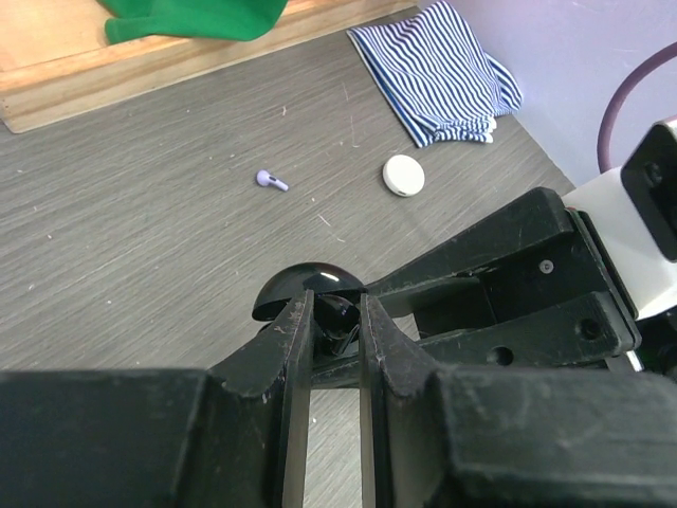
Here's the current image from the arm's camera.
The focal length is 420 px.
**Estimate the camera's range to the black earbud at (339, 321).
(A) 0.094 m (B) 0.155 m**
B

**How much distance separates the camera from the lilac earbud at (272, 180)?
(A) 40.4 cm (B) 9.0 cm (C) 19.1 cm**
A

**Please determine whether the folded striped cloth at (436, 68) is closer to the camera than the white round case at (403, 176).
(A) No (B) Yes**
A

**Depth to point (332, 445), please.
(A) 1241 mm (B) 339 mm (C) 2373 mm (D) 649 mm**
B

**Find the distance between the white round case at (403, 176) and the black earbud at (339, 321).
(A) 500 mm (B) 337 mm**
B

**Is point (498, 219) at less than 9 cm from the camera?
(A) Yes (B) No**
B

